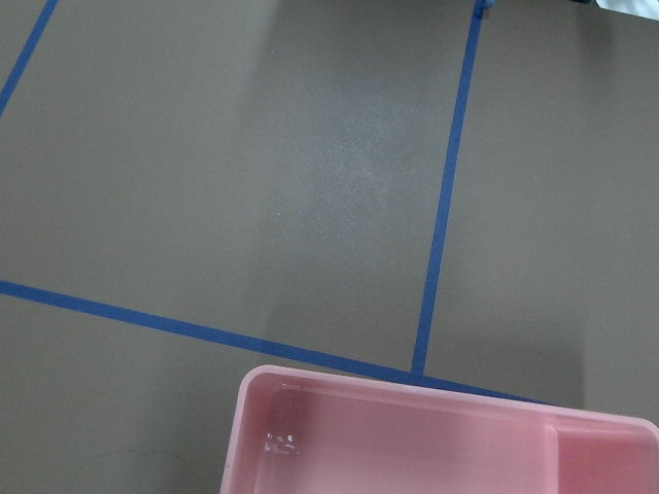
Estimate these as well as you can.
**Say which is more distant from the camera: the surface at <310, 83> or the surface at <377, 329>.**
The surface at <310, 83>.

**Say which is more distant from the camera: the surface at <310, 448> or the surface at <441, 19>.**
The surface at <441, 19>.

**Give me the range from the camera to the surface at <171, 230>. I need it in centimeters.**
Approx. 39.7 centimetres.

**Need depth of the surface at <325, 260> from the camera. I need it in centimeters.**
Approx. 39.5 centimetres.

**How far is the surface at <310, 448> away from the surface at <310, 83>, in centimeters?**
Approx. 31.3 centimetres.

